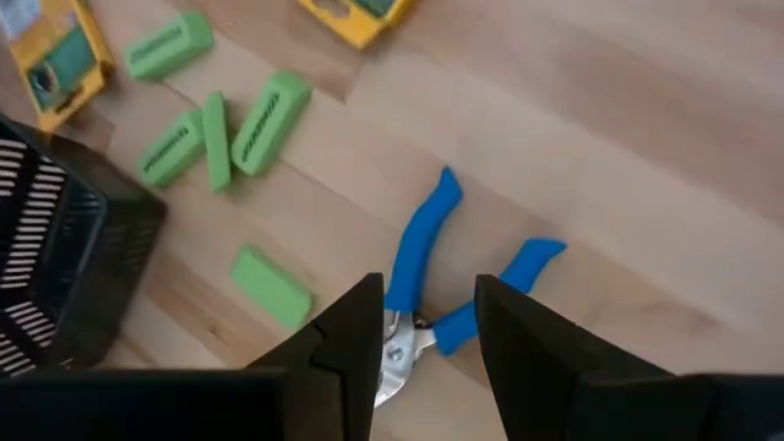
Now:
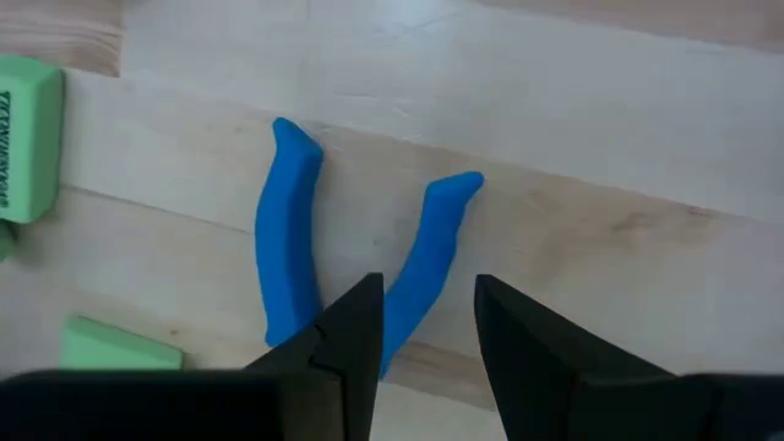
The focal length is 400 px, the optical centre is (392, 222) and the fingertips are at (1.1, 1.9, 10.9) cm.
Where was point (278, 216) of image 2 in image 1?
[423, 226]
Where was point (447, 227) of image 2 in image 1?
[533, 270]
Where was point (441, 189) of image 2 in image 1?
[535, 245]
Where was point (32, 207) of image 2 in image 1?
[258, 166]
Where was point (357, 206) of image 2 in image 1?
[473, 237]
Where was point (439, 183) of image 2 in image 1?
[534, 240]
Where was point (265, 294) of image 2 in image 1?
[398, 272]
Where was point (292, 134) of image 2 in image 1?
[451, 178]
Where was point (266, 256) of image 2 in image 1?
[404, 249]
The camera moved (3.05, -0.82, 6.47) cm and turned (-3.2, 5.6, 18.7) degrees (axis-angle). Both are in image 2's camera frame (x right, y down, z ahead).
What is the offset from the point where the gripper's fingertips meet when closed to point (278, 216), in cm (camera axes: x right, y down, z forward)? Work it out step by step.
Same point in image 1: (423, 226)
Lens distortion: small
With the camera's turn undone = (423, 226) rotated by (3.2, -5.6, -18.7) degrees = (381, 200)
Parallax in x = 381 − 278 = 103 px
Pixels from centre = 381 − 392 = -11 px
Depth = (focal length × move right − pixels from centre × move ahead) ÷ parallax = (400 × 3.05 − (-11) × 6.47) ÷ 103 = (1220 − (-71.17)) ÷ 103 = 1291.17 ÷ 103 = 12.5 cm
Right of the camera = (x − centre x) × depth ÷ focal length = (278 − 392) × 12.5 ÷ 400 = -3.6 cm
Down from the camera = (y − centre y) × depth ÷ focal length = (216 − 222) × 12.5 ÷ 400 = -0.2 cm
Offset = (right, down, depth) − fingertips = (-3.6, -0.2, 12.5) − (1.1, 1.9, 10.9) = (-4.7, -2.1, 1.6) cm
Between the fingers? no
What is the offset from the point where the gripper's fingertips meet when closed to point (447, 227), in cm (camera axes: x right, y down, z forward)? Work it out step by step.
Same point in image 1: (533, 270)
Lens distortion: small
With the camera's turn undone = (533, 270) rotated by (3.2, -5.6, -18.7) degrees = (495, 207)
Parallax in x = 495 − 447 = 48 px
Pixels from centre = 495 − 392 = 103 px
Depth = (focal length × move right − pixels from centre × move ahead) ÷ parallax = (400 × 3.05 − 103 × 6.47) ÷ 48 = (1220 − 666.41) ÷ 48 = 553.59 ÷ 48 = 11.5 cm
Right of the camera = (x − centre x) × depth ÷ focal length = (447 − 392) × 11.5 ÷ 400 = 1.6 cm
Down from the camera = (y − centre y) × depth ÷ focal length = (227 − 222) × 11.5 ÷ 400 = 0.1 cm
Offset = (right, down, depth) − fingertips = (1.6, 0.1, 11.5) − (1.1, 1.9, 10.9) = (0.5, -1.8, 0.6) cm
Between the fingers? maybe
